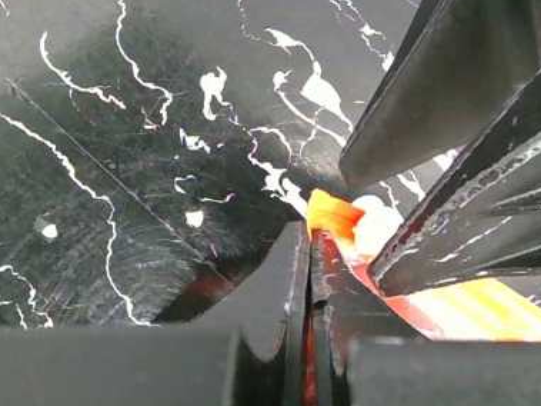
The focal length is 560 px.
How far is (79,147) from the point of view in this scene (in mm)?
203

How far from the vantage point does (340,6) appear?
25.9 cm

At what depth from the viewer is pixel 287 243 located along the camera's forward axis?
0.13m

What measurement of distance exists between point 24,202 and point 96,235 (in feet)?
0.08

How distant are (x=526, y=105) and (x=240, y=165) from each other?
13.2cm

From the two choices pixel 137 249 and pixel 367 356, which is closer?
pixel 367 356

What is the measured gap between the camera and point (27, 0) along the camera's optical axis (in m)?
0.21

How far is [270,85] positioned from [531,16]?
4.70 inches

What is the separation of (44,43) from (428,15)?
0.468 ft

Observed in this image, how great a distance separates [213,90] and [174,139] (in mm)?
27

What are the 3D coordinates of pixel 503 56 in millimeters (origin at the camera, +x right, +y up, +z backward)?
(64, 40, -145)

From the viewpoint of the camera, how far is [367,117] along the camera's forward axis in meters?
0.16

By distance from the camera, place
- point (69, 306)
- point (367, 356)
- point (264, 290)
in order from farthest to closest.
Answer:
1. point (69, 306)
2. point (264, 290)
3. point (367, 356)

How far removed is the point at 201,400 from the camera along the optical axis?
3.7cm

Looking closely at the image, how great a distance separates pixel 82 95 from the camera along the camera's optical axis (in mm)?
209

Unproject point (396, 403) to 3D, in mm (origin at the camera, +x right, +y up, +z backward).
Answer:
(8, -13, -35)

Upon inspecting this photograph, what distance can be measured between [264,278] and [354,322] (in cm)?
2.6

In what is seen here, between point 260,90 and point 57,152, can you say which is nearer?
point 57,152

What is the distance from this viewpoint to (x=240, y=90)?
230 mm

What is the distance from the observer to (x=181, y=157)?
214mm

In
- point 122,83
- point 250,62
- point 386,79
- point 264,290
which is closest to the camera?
point 264,290

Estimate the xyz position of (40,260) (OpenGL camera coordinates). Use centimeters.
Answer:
(-7.5, -1.9, -19.0)

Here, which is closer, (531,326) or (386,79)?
(386,79)
